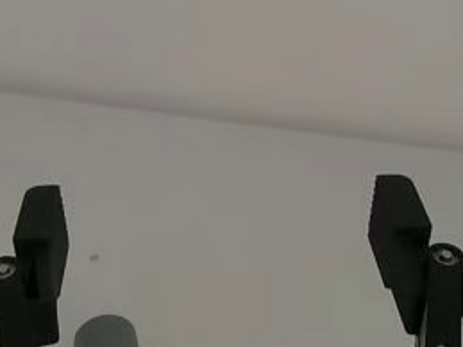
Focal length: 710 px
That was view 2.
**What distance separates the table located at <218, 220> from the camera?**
40.7cm

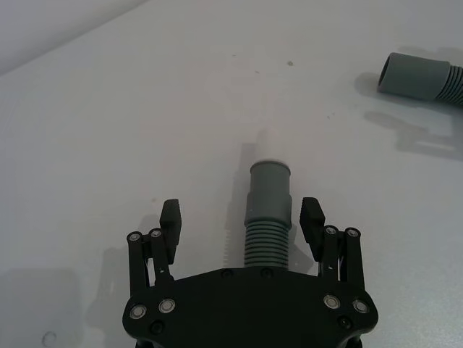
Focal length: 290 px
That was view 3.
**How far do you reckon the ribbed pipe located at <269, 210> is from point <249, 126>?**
8.0cm

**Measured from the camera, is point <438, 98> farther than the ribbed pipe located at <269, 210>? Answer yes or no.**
yes

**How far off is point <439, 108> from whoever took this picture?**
23.0cm

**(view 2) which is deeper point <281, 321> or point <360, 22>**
point <360, 22>

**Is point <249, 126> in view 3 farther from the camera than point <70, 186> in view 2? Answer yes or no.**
no

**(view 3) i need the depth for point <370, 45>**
25.8cm

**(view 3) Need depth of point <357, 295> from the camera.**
9.7cm

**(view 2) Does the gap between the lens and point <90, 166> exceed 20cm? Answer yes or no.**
yes

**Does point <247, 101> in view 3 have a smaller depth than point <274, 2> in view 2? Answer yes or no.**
yes

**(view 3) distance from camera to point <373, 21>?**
27.9cm

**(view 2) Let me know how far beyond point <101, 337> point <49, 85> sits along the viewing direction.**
17.8cm

